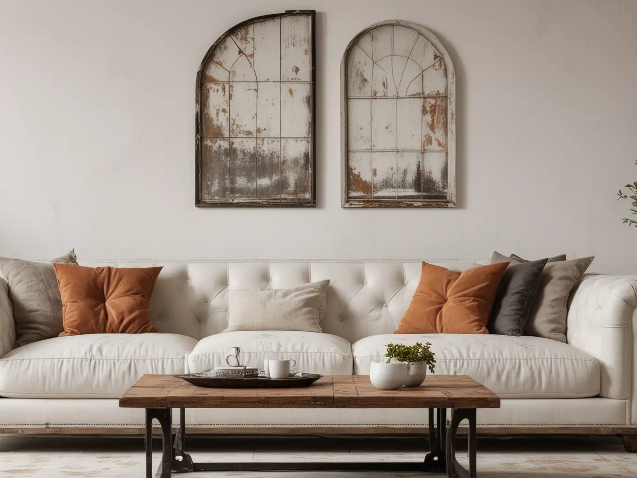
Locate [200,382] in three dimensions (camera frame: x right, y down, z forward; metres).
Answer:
(-0.38, 0.47, 2.70)

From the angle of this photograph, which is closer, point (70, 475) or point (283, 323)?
point (70, 475)

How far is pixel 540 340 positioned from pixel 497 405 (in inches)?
53.6

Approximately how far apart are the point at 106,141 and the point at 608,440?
2.98 metres

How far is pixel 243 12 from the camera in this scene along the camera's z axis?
4.65m

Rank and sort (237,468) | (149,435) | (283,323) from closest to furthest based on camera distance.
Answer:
(149,435)
(237,468)
(283,323)

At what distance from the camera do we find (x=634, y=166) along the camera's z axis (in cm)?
473

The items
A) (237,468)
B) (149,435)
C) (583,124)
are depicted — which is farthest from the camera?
(583,124)

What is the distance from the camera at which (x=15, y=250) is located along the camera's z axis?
4.54 metres

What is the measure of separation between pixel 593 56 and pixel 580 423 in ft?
7.00

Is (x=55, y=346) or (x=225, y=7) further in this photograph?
(x=225, y=7)

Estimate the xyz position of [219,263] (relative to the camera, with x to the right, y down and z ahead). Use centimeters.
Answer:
(-52, 13, 436)

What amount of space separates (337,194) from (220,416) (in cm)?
159

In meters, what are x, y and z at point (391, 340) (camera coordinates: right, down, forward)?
(0.32, 0.45, 3.74)

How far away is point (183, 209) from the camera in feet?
15.1

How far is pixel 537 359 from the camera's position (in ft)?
11.9

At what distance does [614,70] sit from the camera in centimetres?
474

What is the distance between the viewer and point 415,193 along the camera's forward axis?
467 centimetres

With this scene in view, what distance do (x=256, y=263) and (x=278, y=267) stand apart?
0.12 meters

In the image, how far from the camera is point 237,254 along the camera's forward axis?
4.63m

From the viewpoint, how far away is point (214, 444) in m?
3.74

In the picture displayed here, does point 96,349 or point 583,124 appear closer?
point 96,349

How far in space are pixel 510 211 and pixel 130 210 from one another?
210cm
